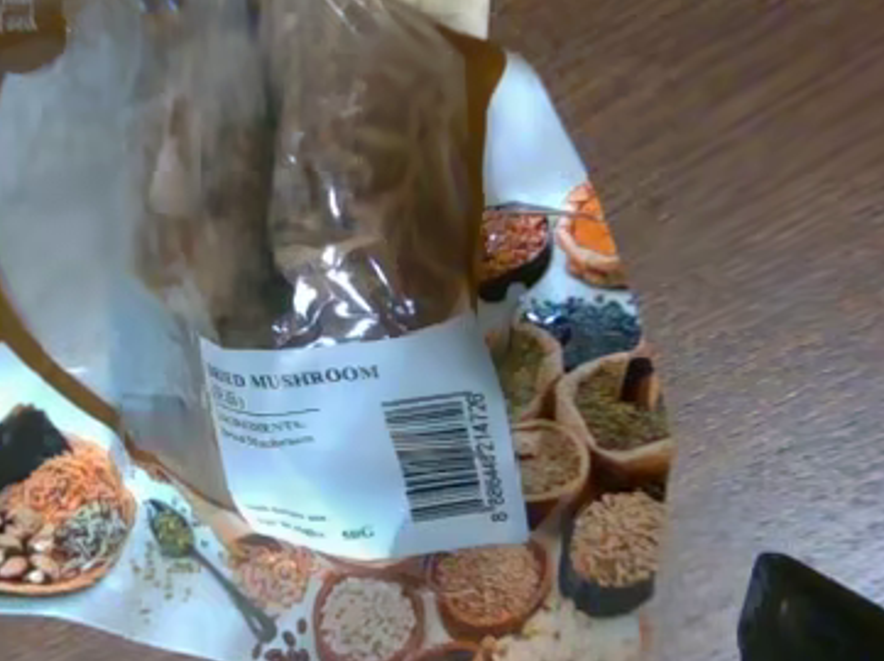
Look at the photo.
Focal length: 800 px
<question>What's the move from fingertips to the mushroom bag at (x=309, y=353), per gripper axis in centimeters?</question>
<answer>Estimate: 1 centimeter to the left, 2 centimeters up and 3 centimeters forward.</answer>
